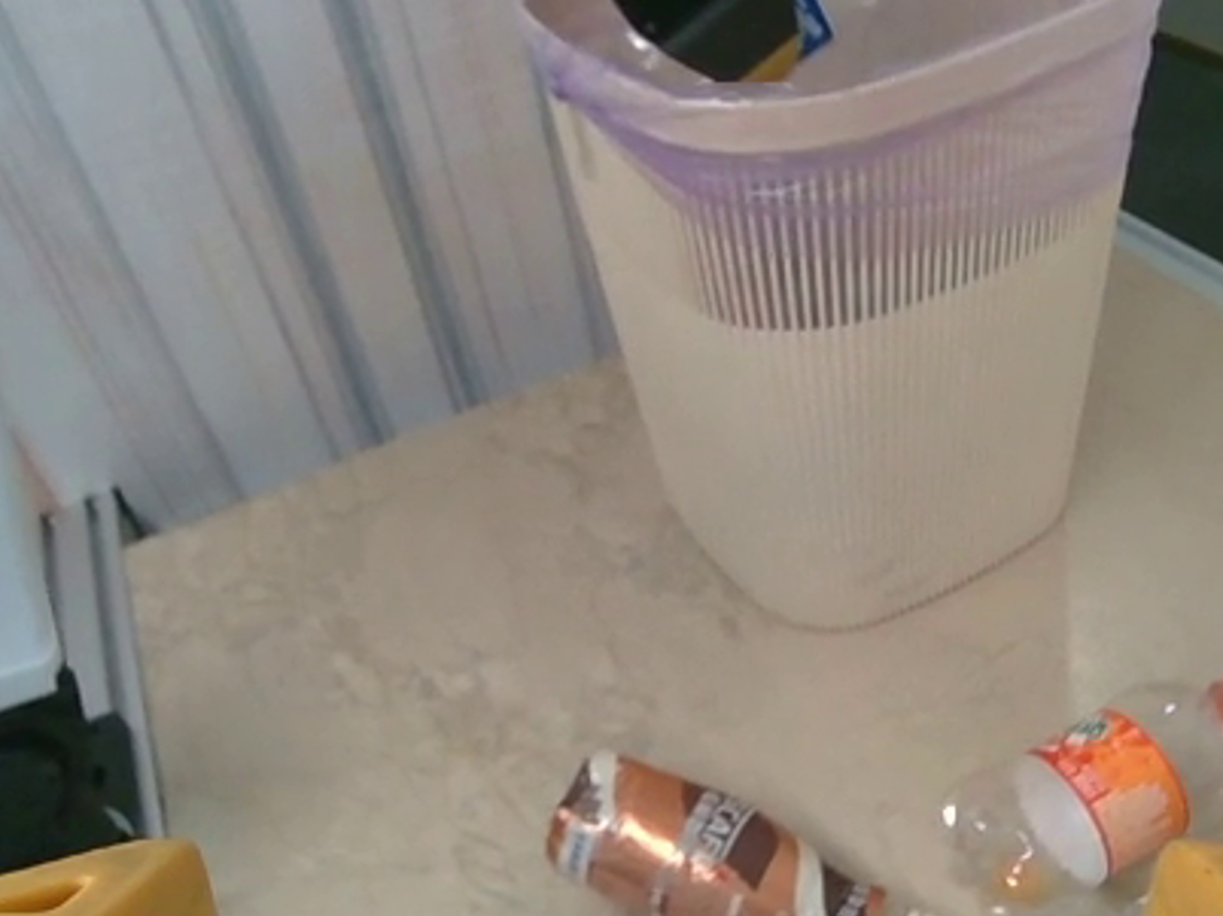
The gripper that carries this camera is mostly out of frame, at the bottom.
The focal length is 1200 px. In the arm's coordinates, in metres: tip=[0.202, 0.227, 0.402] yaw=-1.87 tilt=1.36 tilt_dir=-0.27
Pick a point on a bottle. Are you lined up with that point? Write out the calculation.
Bottle: at (1151, 768)
Going straight down, the gripper lands: below the picture
Offset right in the picture ≈ 0.147 m
Offset up in the picture ≈ 0.242 m
Picture right, in the arm's axes = (cos(yaw), sin(yaw)) = (cos(-1.87), sin(-1.87)) = (-0.295, -0.956)
Picture up, in the arm's axes = (-sin(yaw), cos(yaw)) = (0.956, -0.295)
Move = offset right × picture right + offset up × picture up = 0.147 × (-0.295, -0.956) + 0.242 × (0.956, -0.295) = (0.188, -0.212) m
New position = tip + move = (0.202, 0.227) + (0.188, -0.212) = (0.390, 0.015) m
Distance to move = √(0.188² + (-0.212)²) = 0.283 m
Lined up (within 0.02 m)? 0.283 ≥ 0.02, so no
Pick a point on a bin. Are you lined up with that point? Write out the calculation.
Bin: at (853, 275)
Going straight down, the gripper lands: below the picture
Offset right in the picture ≈ 0.048 m
Offset up in the picture ≈ 0.366 m
Picture right, in the arm's axes = (cos(yaw), sin(yaw)) = (cos(-1.87), sin(-1.87)) = (-0.295, -0.956)
Picture up, in the arm's axes = (-sin(yaw), cos(yaw)) = (0.956, -0.295)
Move = offset right × picture right + offset up × picture up = 0.048 × (-0.295, -0.956) + 0.366 × (0.956, -0.295) = (0.336, -0.154) m
New position = tip + move = (0.202, 0.227) + (0.336, -0.154) = (0.538, 0.073) m
Distance to move = √(0.336² + (-0.154)²) = 0.370 m
Lined up (within 0.02 m)? 0.370 ≥ 0.02, so no
